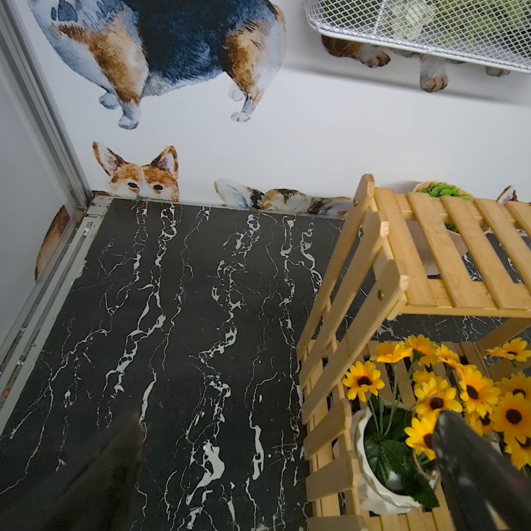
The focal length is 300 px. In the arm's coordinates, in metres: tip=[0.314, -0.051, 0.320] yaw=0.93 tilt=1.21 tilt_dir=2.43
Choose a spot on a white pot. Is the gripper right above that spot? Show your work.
White pot: pixel (379, 500)
Going straight down, the gripper lands at: (240, 509)
Offset right in the picture: about 0.119 m
Offset up in the picture: about 0.000 m
Picture right, in the arm's axes = (cos(yaw), sin(yaw)) = (cos(0.93), sin(0.93)) = (0.598, 0.802)
Picture up, in the arm's axes = (-sin(yaw), cos(yaw)) = (-0.802, 0.598)
Move = offset right * picture right + offset up * picture up = 0.119 * (0.598, 0.802) + 0.000 * (-0.802, 0.598) = (0.071, 0.095) m
Target = tip + move = (0.314, -0.051) + (0.071, 0.095) = (0.385, 0.044) m
Distance to move = sqrt(0.071^2 + 0.095^2) = 0.119 m
Lined up (within 0.02 m)? 0.119 >= 0.02, so no
